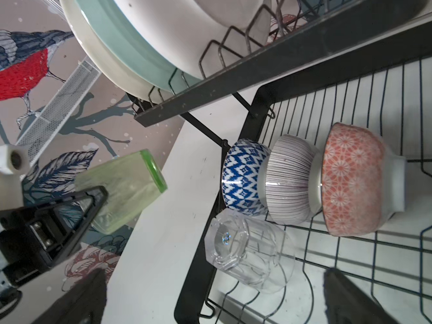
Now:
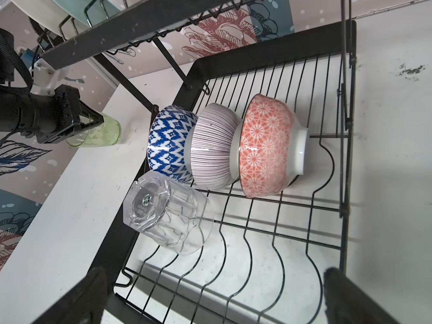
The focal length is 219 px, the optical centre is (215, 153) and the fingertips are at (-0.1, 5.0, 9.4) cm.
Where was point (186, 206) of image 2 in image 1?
[265, 243]
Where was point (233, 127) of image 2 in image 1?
[309, 159]
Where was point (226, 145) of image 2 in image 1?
[303, 180]
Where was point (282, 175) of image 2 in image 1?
[376, 215]
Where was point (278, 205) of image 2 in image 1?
[373, 244]
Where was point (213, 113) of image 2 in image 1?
[286, 146]
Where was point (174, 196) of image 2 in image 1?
[251, 234]
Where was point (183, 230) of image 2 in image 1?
[263, 270]
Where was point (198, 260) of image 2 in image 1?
[282, 300]
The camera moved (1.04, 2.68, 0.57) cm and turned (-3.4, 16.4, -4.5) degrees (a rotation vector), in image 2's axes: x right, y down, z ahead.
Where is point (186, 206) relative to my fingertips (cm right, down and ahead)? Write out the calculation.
In image 1: (265, 243)
Lens distortion: small
Without the rotation = (265, 243) rotated by (3.4, -16.4, 4.5) degrees = (195, 228)
Parallax in y = 228 - 206 = 22 px
Pixels from centre = 228 - 153 = 75 px
Depth = (focal length × move down - pixels from centre × move ahead) / parallax = (219 × 2.68 - 75 × 0.57) / 22 = (586.92 - 42.75) / 22 = 544.17 / 22 = 24.7 cm
Right of the camera ≈ -3.2 cm
Down from the camera ≈ 5.6 cm
From the fingertips = (right, down, depth) - fingertips = (-3.2, 5.6, 24.7) - (-0.1, 5.0, 9.4) = (-3.1, 0.6, 15.3) cm
If I closed now, would that point be between the fingertips? no
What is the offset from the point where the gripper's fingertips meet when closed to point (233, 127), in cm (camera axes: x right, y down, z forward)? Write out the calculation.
In image 1: (309, 159)
Lens distortion: small, but non-square pixels can throw off triangulation
Depth ≈ 26.7 cm
Right of the camera ≈ 2.3 cm
Down from the camera ≈ -3.0 cm
From the fingertips = (right, down, depth) - fingertips = (2.3, -3.0, 26.7) - (-0.1, 5.0, 9.4) = (2.4, -8.0, 17.3) cm
If I closed now, would that point be between the fingertips? no
